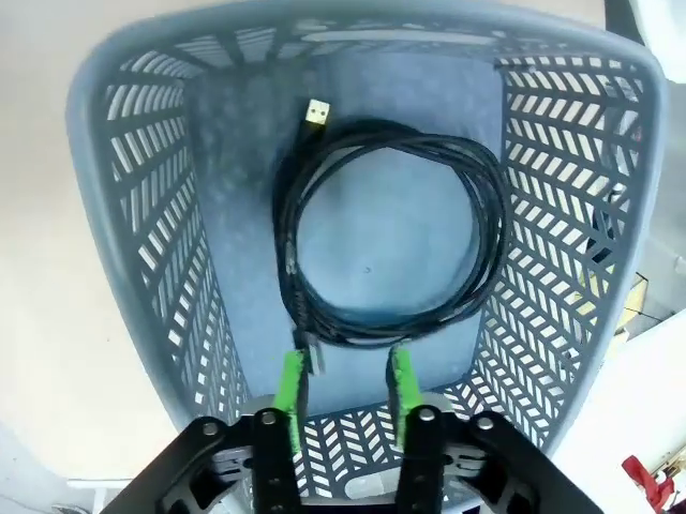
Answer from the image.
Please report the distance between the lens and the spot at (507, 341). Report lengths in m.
0.279m.
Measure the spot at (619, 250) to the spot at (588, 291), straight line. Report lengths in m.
0.034m.
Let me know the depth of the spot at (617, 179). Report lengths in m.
0.154m.
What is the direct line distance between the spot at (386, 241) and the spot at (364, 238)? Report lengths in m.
0.015m.
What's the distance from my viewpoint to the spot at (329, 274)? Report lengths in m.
0.262m.
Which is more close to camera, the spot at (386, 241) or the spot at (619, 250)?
The spot at (619, 250).
